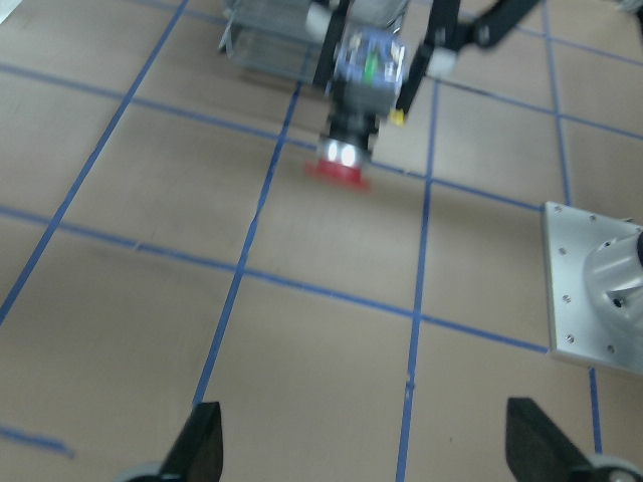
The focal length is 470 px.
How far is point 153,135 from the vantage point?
0.679 m

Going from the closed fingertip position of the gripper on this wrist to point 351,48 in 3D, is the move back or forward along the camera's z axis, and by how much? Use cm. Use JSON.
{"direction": "forward", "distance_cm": 22.6}

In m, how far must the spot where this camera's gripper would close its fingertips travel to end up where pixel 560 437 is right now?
0.064

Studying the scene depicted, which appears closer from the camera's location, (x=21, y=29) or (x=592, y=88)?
(x=21, y=29)

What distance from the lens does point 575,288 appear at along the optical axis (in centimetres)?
67.1

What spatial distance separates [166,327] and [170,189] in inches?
7.82

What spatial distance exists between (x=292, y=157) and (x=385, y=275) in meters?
0.230

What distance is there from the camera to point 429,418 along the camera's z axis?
1.824 feet

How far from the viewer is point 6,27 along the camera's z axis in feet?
2.385

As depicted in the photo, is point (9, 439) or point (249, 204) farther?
point (249, 204)

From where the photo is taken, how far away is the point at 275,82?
0.777m

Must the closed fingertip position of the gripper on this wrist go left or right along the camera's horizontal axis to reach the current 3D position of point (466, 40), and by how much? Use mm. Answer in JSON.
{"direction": "right", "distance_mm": 106}

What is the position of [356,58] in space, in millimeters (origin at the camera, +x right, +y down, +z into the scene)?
(26, -152, 386)

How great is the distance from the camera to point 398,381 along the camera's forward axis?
22.46 inches

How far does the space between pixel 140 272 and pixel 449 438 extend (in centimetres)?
42.3

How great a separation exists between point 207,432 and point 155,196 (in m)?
0.551

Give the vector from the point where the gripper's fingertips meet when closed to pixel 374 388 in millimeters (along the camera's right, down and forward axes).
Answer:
(48, 118, 401)

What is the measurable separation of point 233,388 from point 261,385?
32 millimetres

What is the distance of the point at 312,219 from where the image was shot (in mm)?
661

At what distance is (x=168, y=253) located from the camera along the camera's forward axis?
0.594 m

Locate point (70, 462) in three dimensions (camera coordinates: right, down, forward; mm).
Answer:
(-255, 221, 466)

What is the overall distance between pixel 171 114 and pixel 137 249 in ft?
0.763

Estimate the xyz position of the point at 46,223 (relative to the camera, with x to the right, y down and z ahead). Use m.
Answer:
(-0.348, -0.024, 0.583)

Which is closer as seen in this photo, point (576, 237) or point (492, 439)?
point (492, 439)

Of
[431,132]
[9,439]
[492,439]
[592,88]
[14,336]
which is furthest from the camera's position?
[592,88]

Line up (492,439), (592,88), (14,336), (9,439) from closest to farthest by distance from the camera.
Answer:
(9,439) → (14,336) → (492,439) → (592,88)

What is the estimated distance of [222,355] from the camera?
0.546m
